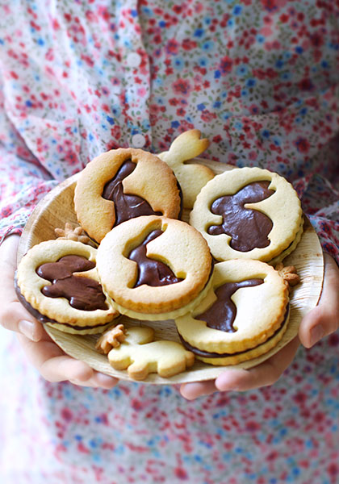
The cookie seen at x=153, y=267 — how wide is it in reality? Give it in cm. roughly 7 centimeters
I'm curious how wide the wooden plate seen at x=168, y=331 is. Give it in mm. roughly 198 millimeters
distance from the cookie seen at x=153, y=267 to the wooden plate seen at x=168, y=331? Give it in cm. roughly 4 centimeters
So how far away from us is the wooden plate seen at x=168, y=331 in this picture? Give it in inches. roughly 19 inches
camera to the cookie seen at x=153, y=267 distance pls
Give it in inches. roughly 19 inches
